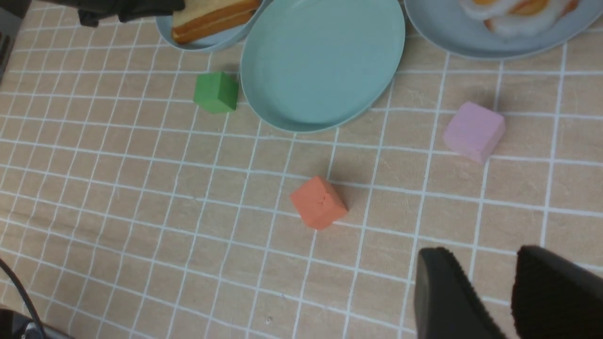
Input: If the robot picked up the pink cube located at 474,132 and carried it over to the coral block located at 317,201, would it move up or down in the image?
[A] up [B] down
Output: B
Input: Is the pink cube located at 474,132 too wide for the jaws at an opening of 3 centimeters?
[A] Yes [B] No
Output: A
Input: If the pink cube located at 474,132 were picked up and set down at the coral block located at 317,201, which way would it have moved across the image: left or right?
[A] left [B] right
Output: A
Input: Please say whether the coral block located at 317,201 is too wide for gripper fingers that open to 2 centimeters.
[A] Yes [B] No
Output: A
